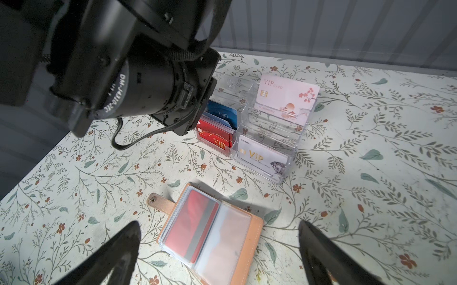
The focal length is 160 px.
If you nudge a selection box from the red credit card @ (213, 132) to the pink VIP card @ (288, 95) on this image using arrow keys, do you press left or right?
Answer: Right.
In a horizontally flipped copy of this photo, which side of the pink VIP card @ (288, 95) would the red credit card @ (213, 132) be on: left or right?
Answer: Right.
